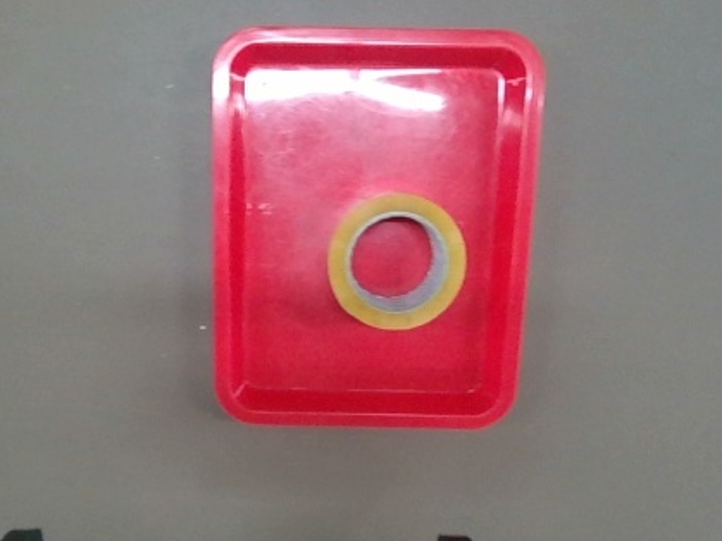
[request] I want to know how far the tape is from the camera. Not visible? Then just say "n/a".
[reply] 596 millimeters or so.
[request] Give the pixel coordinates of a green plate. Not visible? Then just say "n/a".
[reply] n/a
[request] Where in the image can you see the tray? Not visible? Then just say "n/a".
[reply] column 288, row 236
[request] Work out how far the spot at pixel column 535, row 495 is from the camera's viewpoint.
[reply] About 641 millimeters from the camera.
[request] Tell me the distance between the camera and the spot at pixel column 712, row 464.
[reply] Roughly 649 millimeters.
